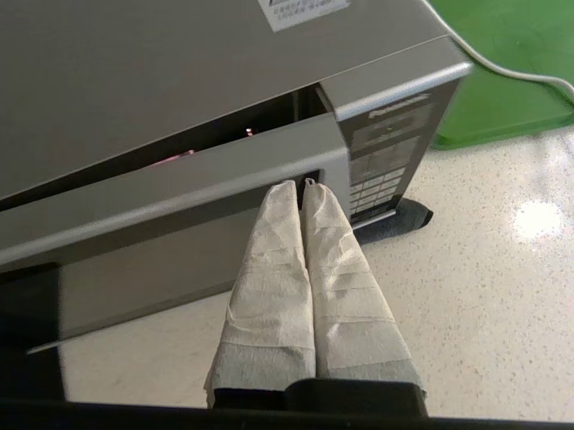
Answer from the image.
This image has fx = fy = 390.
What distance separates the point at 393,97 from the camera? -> 26.8 centimeters.
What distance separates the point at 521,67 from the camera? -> 59.6 centimeters.
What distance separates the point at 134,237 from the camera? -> 27.6 centimeters.
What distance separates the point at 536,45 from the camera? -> 60.9 centimeters.
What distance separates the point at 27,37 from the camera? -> 33.0 centimeters.
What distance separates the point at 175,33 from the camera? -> 30.9 centimeters.
